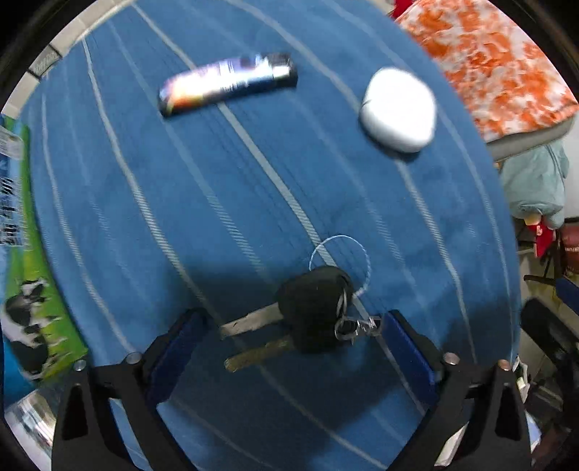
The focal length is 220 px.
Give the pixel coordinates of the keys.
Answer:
(311, 312)

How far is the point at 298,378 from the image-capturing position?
0.457 feet

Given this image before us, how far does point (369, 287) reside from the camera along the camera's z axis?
0.452 feet

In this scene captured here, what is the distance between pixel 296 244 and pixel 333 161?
0.058m

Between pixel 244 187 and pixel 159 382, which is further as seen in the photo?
pixel 244 187

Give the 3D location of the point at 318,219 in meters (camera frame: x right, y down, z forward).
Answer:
(0.017, -0.017, 0.134)

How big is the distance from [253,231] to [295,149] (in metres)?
0.058

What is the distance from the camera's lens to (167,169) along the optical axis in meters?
0.128

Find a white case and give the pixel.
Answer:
[398,109]

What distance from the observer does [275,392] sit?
13.9 centimetres

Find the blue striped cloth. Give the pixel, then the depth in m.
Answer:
(253, 181), 0.133 m

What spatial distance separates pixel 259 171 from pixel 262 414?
0.180 m

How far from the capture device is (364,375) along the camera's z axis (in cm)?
14.3

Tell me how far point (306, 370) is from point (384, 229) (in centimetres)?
11.0

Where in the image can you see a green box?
(29, 290)

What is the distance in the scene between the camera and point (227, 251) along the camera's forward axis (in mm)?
134

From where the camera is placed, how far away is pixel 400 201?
0.136 metres

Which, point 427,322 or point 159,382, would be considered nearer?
point 159,382

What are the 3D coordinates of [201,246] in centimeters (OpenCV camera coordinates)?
(-5.7, 0.0, 13.3)

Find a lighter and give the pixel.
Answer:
(228, 83)

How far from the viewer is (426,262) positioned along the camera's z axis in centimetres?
13.9
